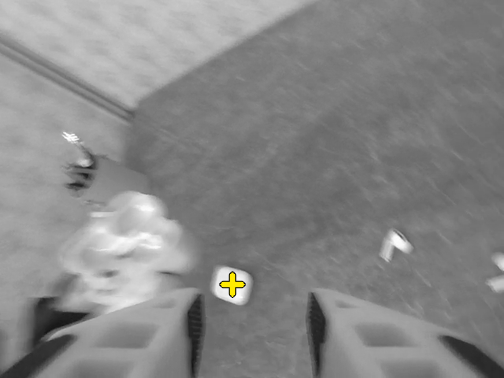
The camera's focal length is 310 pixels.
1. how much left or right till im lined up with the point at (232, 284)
Left: 3.1 centimeters.
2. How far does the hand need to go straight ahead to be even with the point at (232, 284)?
~24.9 centimeters.
